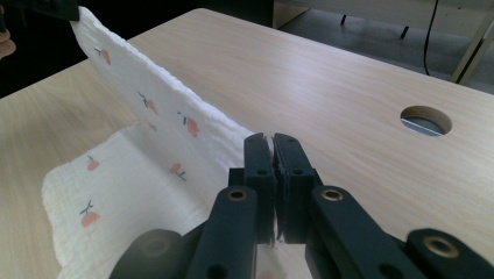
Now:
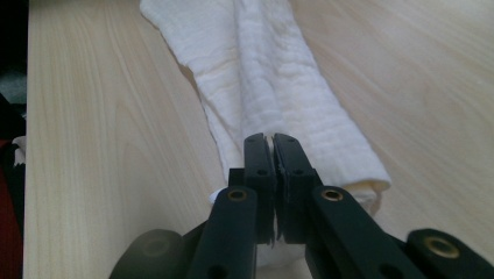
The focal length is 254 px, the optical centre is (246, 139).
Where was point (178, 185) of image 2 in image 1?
out of view
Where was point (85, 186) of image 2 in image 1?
out of view
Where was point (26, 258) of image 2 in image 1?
out of view
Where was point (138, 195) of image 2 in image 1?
out of view
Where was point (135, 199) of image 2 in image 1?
out of view
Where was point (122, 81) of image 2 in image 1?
out of view
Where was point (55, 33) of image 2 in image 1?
out of view
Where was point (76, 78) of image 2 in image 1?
out of view
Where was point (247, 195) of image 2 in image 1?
on the gripper
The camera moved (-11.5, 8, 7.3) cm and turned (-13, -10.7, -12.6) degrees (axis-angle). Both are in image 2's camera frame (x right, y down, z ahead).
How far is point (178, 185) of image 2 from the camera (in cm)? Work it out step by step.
Same point in image 1: out of view, so can't triangulate
Estimated depth ≈ 14.6 cm
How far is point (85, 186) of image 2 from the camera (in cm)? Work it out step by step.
Same point in image 1: out of view, so can't triangulate
Estimated depth ≈ 15.5 cm
